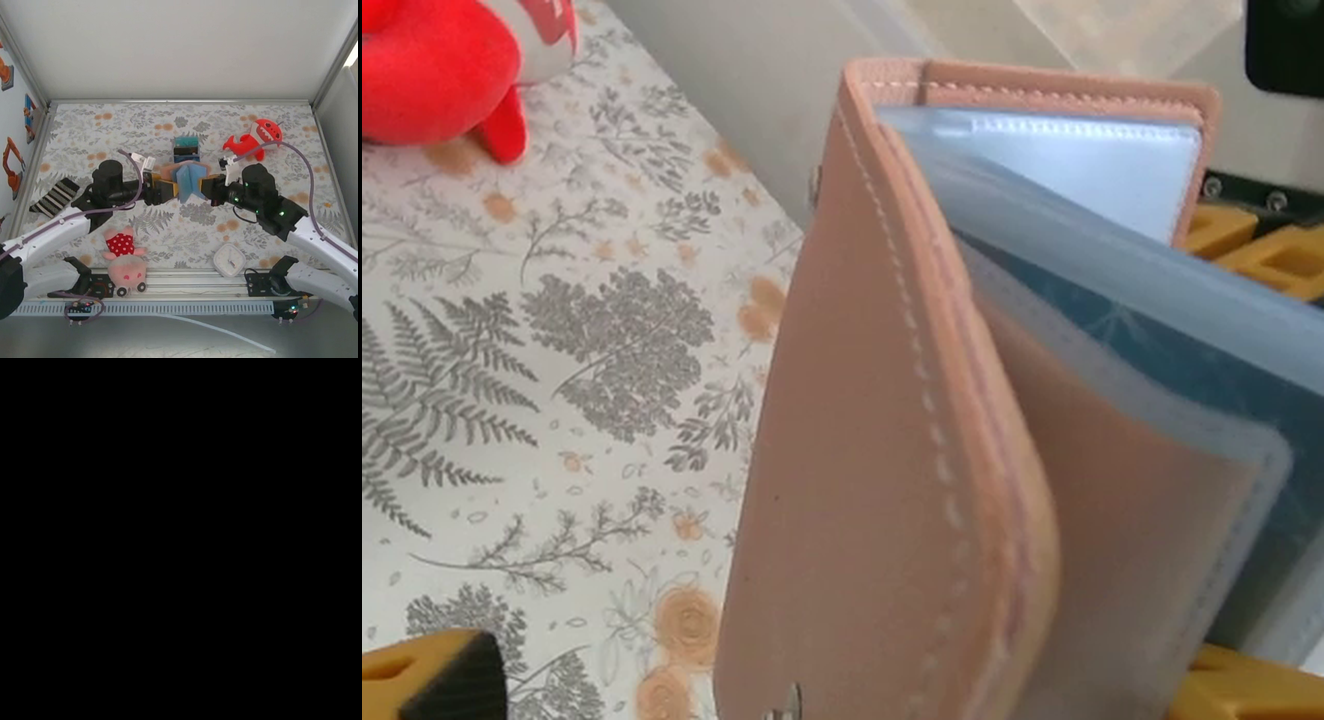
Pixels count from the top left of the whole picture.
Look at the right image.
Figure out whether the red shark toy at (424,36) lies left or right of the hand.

Left

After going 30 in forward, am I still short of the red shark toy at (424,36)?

No

